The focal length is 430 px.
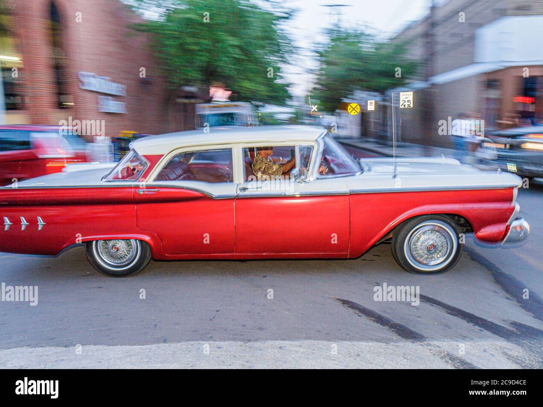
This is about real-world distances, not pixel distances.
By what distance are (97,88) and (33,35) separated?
3171 millimetres

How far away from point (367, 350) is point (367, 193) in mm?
1653

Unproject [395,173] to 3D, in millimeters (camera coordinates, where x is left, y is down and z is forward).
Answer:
(-1281, -307, 4478)

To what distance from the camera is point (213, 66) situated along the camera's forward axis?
1822cm

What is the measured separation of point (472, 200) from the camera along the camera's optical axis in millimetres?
4351

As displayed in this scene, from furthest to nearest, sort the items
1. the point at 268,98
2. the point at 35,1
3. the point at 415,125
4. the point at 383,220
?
the point at 415,125
the point at 268,98
the point at 35,1
the point at 383,220

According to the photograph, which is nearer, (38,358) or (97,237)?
(38,358)

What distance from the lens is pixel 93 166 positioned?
5516mm

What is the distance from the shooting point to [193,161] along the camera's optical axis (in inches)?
194

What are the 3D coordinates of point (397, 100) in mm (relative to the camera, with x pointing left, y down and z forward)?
(-8161, -6686, 27950)

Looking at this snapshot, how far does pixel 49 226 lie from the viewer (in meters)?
4.40

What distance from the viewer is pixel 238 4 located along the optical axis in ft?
56.6

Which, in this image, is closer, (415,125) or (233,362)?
(233,362)

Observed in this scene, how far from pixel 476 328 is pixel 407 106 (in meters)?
3.33

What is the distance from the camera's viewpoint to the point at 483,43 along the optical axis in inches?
812

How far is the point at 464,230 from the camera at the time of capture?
461cm

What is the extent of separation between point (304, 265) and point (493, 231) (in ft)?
6.54

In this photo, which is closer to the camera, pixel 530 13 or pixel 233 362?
pixel 233 362

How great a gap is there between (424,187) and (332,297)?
1.43 meters

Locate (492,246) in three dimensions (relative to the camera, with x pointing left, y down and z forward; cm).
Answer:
(-243, 47, 473)

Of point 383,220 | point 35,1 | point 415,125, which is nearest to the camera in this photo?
point 383,220

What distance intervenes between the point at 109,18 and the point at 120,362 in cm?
1852
